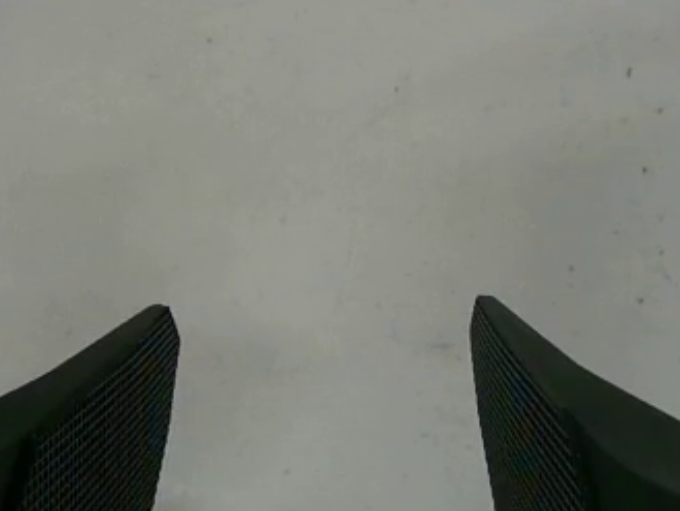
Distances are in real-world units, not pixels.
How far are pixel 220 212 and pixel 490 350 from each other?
0.282 m

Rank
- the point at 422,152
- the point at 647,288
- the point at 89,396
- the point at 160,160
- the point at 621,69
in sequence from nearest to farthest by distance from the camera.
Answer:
the point at 89,396
the point at 647,288
the point at 621,69
the point at 422,152
the point at 160,160

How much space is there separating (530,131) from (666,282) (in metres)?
0.080

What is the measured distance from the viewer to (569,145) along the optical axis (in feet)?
0.995

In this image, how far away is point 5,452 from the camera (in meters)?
0.085

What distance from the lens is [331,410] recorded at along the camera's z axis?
331mm

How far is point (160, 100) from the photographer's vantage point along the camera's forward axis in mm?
449

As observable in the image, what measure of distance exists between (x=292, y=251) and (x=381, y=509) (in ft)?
0.388

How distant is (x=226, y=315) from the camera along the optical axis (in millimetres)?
376

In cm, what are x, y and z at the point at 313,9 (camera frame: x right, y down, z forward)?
(-1.3, -12.3, 40.1)

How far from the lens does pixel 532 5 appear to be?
32.9cm

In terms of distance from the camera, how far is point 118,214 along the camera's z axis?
1.448 ft

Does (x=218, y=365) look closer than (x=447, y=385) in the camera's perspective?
No

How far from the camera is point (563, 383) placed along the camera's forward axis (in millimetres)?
103

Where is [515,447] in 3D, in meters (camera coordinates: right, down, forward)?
(0.024, 0.026, 0.113)

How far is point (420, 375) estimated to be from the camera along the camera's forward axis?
313mm

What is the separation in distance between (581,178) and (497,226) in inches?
1.43

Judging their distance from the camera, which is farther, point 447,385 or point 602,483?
point 447,385

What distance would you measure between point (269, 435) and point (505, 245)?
0.415 ft

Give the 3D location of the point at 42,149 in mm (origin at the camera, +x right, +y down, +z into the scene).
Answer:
(-184, -65, 501)

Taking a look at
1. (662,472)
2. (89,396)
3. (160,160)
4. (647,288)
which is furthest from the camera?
(160,160)

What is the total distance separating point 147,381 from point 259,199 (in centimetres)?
26.0

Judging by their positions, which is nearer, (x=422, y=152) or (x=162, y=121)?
(x=422, y=152)
